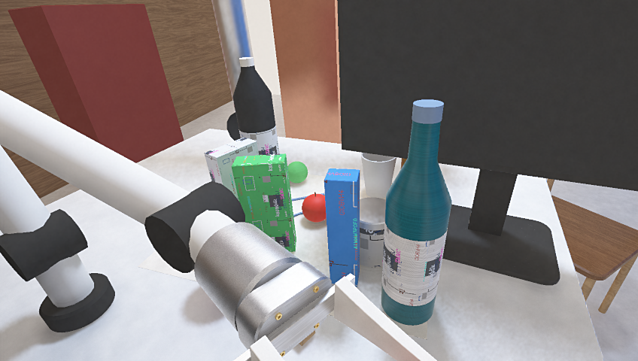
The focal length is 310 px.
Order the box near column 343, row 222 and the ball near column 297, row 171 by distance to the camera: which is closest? box
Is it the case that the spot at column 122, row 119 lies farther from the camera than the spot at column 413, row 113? yes
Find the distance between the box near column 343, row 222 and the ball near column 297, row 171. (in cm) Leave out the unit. 35.6
